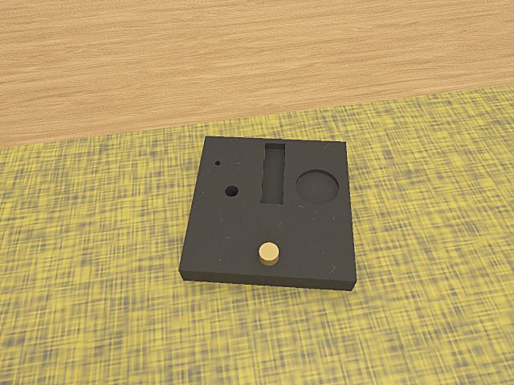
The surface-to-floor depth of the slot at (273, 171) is 0.6 centimetres.
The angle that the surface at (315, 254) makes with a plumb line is 90 degrees.
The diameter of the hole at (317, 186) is 3.0 centimetres.
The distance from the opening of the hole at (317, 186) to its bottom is 0.4 centimetres.
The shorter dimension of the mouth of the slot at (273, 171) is 1.5 centimetres.
